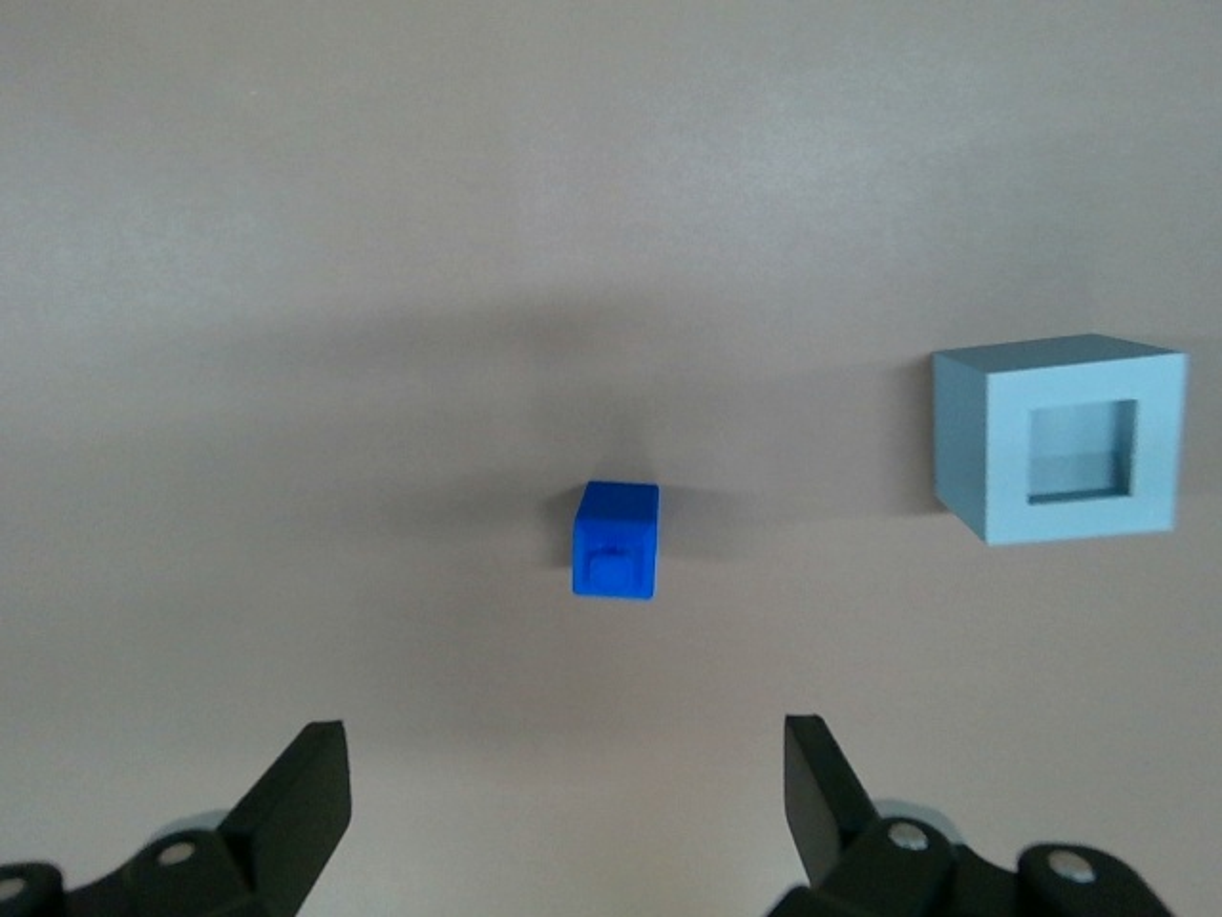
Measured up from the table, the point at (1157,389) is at 78 mm.
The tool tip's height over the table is 307 mm.
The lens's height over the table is 441 mm.
